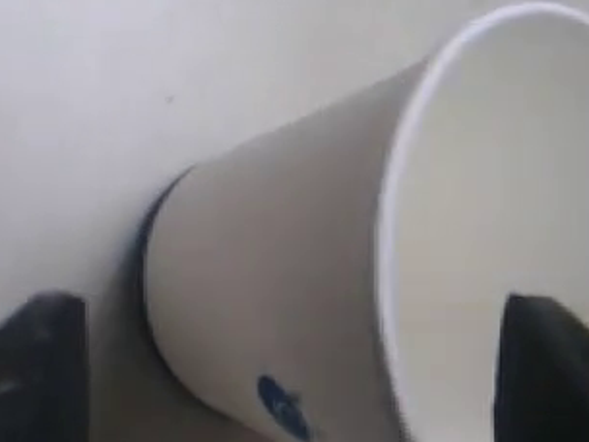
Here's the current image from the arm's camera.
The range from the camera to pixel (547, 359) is 10.3 cm.
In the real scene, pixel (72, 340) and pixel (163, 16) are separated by 10.8 cm, point to point.
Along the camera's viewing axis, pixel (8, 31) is 18.0 cm out.
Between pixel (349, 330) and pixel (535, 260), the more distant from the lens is pixel (535, 260).
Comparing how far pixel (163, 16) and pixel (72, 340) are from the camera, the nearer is pixel (72, 340).
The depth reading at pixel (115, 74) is 19.2 cm.
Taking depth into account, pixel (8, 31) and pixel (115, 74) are 2.3 cm apart.
